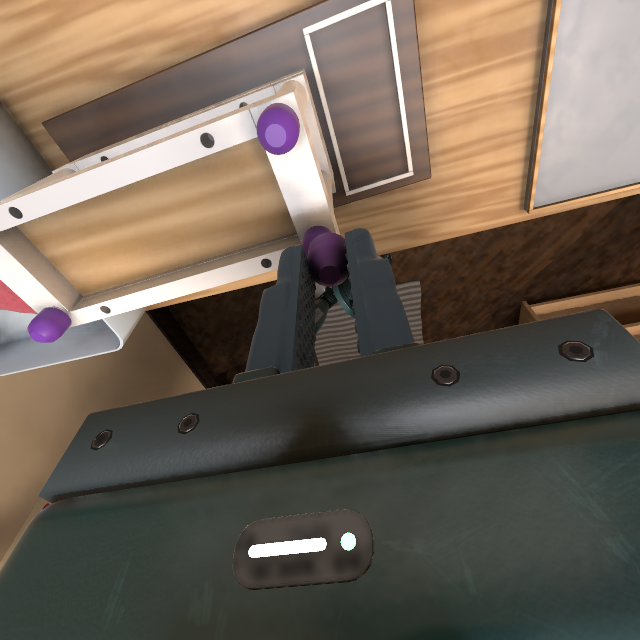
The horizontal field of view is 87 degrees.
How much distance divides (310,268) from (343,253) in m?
0.01

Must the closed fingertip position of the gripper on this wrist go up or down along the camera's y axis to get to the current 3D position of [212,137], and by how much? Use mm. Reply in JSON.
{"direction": "up", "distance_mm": 67}

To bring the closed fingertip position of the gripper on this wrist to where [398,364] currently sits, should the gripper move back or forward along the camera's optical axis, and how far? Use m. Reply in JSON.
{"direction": "back", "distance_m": 0.087}

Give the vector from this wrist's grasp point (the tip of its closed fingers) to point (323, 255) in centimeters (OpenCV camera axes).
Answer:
(-0.3, 0.2, -1.3)

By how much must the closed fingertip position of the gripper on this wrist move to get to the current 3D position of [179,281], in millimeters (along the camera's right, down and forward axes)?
(-94, 3, 66)

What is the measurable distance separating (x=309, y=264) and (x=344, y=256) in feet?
0.05

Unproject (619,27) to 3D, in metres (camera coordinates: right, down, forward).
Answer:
(0.233, -0.228, 0.262)

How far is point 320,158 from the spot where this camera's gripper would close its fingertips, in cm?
15.1

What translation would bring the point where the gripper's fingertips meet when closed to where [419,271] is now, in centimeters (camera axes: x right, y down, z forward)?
(38.7, -16.3, 117.2)

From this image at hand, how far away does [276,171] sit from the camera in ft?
0.57

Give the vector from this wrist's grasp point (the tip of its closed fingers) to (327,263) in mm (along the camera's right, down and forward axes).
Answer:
(-1, 5, -14)

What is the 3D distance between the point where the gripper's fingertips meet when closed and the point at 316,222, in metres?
0.05

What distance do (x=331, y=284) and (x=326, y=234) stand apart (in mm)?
23

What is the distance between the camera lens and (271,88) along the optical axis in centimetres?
23.5

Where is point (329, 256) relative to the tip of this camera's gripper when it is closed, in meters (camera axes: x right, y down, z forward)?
(0.000, 0.002, -0.013)

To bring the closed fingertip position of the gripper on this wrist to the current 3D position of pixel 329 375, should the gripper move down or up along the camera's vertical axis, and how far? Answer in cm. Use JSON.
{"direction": "down", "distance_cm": 3.9}

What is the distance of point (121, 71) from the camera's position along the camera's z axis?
285mm

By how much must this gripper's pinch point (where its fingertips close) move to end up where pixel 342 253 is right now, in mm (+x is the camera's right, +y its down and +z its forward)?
(5, 0, -11)

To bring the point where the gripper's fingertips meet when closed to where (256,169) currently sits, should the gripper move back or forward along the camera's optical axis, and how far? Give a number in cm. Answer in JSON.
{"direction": "forward", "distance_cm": 4.0}

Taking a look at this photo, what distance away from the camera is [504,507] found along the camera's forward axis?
4.1cm
